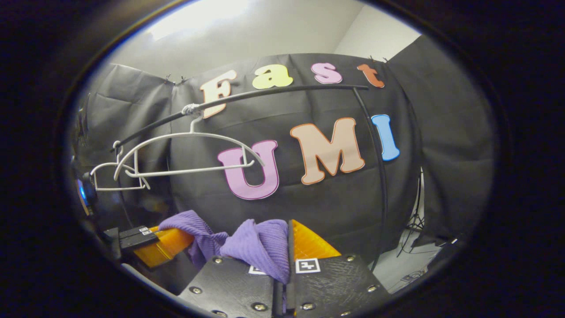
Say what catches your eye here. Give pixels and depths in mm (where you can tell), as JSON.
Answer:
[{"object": "purple knit garment", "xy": [261, 247]}, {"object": "black rail", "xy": [282, 90], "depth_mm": 328}]

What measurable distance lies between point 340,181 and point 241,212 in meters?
0.509

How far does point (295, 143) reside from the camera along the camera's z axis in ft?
2.159

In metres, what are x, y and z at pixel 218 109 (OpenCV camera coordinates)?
(-0.372, -0.343, 0.702)

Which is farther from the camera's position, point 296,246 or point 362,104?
point 362,104

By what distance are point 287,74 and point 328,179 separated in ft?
2.435

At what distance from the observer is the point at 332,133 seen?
65.5 centimetres

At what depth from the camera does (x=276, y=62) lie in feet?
2.445

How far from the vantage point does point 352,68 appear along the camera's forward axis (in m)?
0.724

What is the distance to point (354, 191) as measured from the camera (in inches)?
25.00

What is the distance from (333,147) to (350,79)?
577 mm

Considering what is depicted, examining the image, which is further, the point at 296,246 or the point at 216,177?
the point at 216,177

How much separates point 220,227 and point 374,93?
4.194 feet

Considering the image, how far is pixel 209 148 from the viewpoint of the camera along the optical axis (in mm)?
668

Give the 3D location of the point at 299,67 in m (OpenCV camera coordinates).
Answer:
(0.108, -0.708, 0.736)

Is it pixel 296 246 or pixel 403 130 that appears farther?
pixel 403 130

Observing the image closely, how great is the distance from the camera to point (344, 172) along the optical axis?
25.38 inches

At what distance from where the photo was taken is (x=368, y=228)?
61.3 cm
